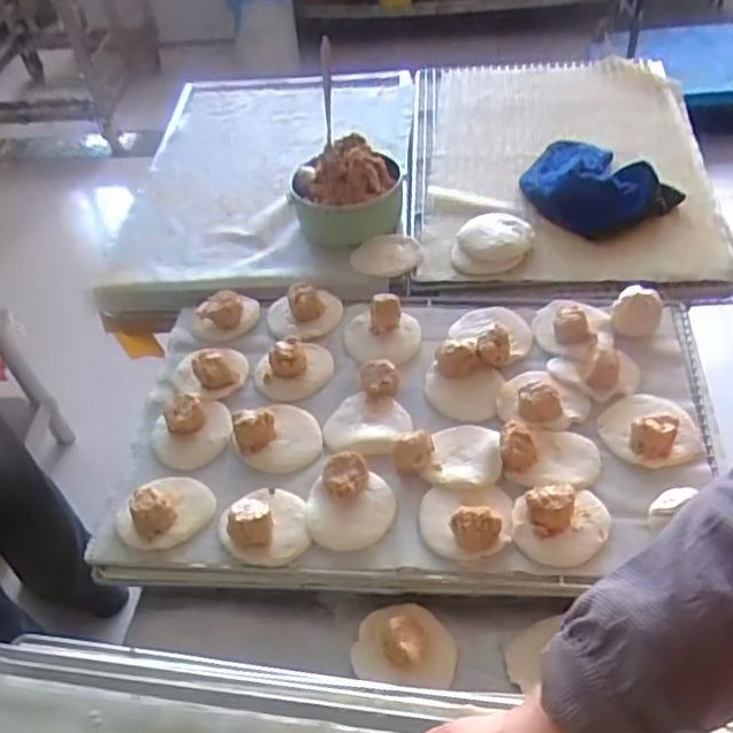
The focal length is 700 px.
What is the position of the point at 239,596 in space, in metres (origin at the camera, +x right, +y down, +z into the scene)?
(-0.123, 0.224, 0.658)

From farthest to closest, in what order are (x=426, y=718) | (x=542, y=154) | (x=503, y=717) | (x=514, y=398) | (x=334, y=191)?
(x=542, y=154)
(x=334, y=191)
(x=514, y=398)
(x=426, y=718)
(x=503, y=717)

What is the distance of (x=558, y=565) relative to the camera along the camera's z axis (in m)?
0.593

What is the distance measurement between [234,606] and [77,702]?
0.192m

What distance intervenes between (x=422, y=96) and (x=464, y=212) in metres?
0.303

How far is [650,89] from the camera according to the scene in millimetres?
1202

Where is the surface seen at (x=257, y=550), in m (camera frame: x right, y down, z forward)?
(-0.100, 0.170, 0.628)

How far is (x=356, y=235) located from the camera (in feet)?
3.272

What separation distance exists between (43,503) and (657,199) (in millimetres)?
1178

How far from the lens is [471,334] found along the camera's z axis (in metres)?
0.831

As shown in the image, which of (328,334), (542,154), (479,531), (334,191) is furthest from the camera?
(542,154)

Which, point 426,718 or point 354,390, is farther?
point 354,390

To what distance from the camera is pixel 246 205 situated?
1.086m

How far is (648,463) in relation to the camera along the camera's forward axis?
0.659m

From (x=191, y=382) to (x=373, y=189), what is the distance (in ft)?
1.167

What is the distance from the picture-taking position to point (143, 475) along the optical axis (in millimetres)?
731

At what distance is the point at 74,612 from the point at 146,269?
2.894 feet

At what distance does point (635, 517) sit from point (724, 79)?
7.745ft

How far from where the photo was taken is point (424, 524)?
640mm

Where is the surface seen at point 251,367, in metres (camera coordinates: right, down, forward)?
(-0.133, 0.006, 0.842)

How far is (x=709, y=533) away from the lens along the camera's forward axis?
34.4cm

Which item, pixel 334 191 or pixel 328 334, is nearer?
pixel 328 334
